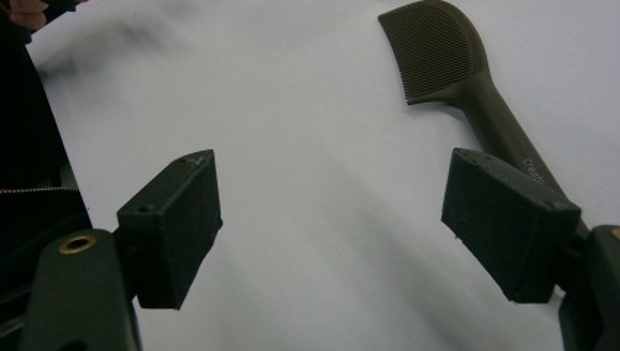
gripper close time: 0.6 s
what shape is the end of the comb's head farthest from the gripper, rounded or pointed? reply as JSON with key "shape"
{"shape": "rounded"}
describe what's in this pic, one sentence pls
A dark comb with a handle lies on a plain white surface, with two black gripper fingers reaching in from the left and right.
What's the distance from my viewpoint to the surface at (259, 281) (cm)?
15.5
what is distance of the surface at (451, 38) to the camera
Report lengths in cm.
20.0
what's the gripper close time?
The gripper close time is 0.6 s.
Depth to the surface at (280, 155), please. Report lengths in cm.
19.7
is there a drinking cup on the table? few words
No, no cup there.
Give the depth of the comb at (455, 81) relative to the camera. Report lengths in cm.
17.9
